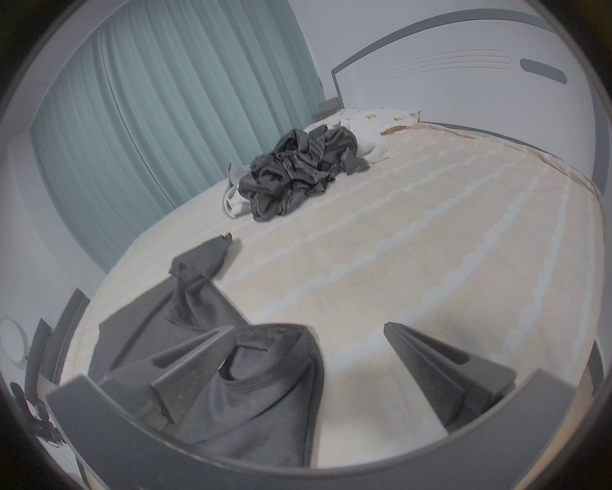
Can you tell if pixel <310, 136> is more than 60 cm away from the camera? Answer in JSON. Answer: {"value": false}
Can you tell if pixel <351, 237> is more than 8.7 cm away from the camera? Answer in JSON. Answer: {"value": true}
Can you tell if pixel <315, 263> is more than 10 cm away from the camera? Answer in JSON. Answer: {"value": true}
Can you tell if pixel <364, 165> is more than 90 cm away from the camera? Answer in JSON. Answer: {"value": false}
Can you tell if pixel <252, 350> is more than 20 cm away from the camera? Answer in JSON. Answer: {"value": false}
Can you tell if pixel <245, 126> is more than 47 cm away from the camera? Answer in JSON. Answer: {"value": true}
